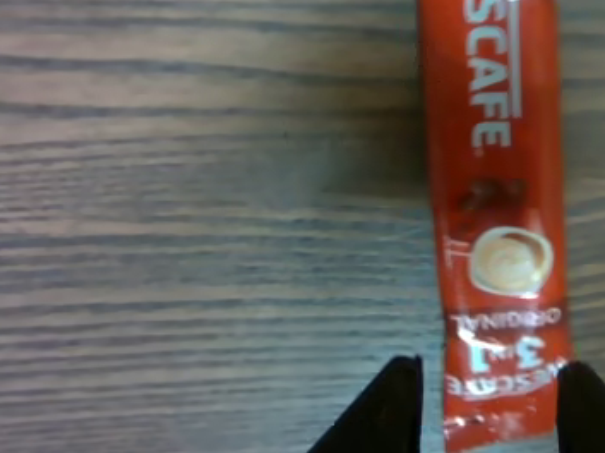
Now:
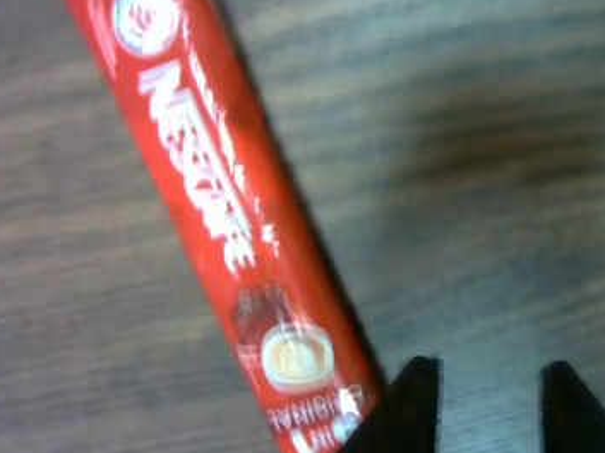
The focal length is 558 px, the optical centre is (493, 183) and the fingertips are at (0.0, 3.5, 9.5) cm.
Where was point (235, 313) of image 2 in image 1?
[462, 201]
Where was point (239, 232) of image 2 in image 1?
[502, 115]
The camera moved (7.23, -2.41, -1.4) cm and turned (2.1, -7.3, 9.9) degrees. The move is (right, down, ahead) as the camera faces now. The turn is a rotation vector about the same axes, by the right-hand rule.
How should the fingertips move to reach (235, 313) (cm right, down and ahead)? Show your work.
Match in image 1: (462, 201)
Lens distortion: small
Corrected for the turn = (462, 201) rotated by (-2.1, 7.3, -9.9) degrees = (538, 220)
Disparity in x = 538 - 235 = 303 px
Pixels from centre = 538 - 493 = 45 px
Depth = (focal length · move right - pixels from centre · move ahead) / disparity = (558 · 7.23 - 45 · (-1.4)) / 303 = (4034.34 - (-63)) / 303 = 4097.34 / 303 = 13.5 cm
Right of the camera = (x - centre x) · depth / focal length = (235 - 493) · 13.5 / 558 = -6.2 cm
Down from the camera = (y - centre y) · depth / focal length = (313 - 183) · 13.5 / 558 = 3.1 cm
From the fingertips = (right, down, depth) - fingertips = (-6.2, 3.1, 13.5) - (0.0, 3.5, 9.5) = (-6.2, -0.4, 4.0) cm
Is that point where the fingertips would close? no
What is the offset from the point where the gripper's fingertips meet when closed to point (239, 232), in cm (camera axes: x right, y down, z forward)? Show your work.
Match in image 1: (502, 115)
Lens distortion: small
Corrected for the turn = (502, 115) rotated by (-2.1, 7.3, -9.9) degrees = (563, 128)
Disparity in x = 563 - 239 = 324 px
Pixels from centre = 563 - 493 = 70 px
Depth = (focal length · move right - pixels from centre · move ahead) / disparity = (558 · 7.23 - 70 · (-1.4)) / 324 = (4034.34 - (-98)) / 324 = 4132.34 / 324 = 12.8 cm
Right of the camera = (x - centre x) · depth / focal length = (239 - 493) · 12.8 / 558 = -5.8 cm
Down from the camera = (y - centre y) · depth / focal length = (232 - 183) · 12.8 / 558 = 1.1 cm
From the fingertips = (right, down, depth) - fingertips = (-5.8, 1.1, 12.8) - (0.0, 3.5, 9.5) = (-5.8, -2.4, 3.3) cm
Is that point where the fingertips would close? no
